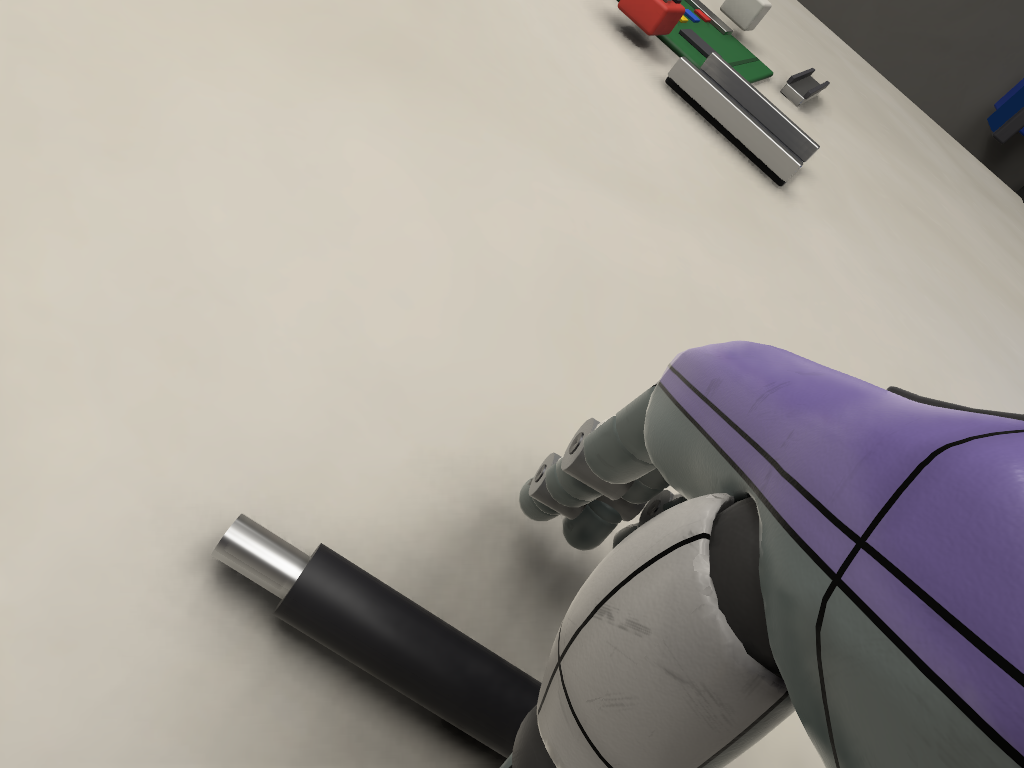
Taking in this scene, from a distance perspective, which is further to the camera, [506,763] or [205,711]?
[205,711]

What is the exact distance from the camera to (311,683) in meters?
0.169

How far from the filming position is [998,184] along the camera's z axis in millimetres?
1688

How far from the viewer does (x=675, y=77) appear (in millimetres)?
651

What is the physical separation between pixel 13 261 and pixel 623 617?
0.647 feet

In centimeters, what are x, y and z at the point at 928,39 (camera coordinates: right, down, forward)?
(186.4, -154.2, 313.3)

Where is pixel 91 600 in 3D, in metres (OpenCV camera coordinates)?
(-0.093, 0.048, 0.155)

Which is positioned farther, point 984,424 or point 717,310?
point 717,310

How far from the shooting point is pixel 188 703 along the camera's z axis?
15.3 centimetres

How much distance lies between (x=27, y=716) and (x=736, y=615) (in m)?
0.139

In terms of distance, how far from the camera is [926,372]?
55.2 cm

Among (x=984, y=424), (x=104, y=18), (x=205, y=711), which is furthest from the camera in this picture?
(x=104, y=18)

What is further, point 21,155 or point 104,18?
point 104,18

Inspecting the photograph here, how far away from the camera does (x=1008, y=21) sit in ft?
9.772

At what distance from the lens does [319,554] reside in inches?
6.65

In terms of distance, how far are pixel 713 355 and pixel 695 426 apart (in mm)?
18

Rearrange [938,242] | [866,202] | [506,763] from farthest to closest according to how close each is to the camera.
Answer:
[938,242], [866,202], [506,763]

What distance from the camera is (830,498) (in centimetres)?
7.2

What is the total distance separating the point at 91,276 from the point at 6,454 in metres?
0.064

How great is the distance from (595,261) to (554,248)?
0.090ft

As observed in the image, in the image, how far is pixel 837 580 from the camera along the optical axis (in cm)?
6.6

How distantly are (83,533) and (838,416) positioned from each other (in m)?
0.163

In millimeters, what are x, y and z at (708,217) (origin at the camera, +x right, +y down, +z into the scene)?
(142, -121, 507)
